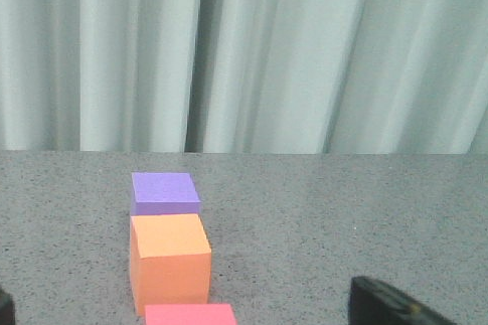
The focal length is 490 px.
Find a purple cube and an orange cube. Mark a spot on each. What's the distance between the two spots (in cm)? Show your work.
Purple cube: pixel (160, 193), depth ≈ 46.9 cm
Orange cube: pixel (169, 244), depth ≈ 39.6 cm
Gap across the image ≈ 4.3 cm
Depth gap = 46.9 - 39.6 = 7.3 cm
Distance = √(gap across the image² + depth gap²) = √(4.3² + 7.3²) = 8.5 cm
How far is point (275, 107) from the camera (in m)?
0.722
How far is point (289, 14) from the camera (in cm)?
65.6
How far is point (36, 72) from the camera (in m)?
0.635
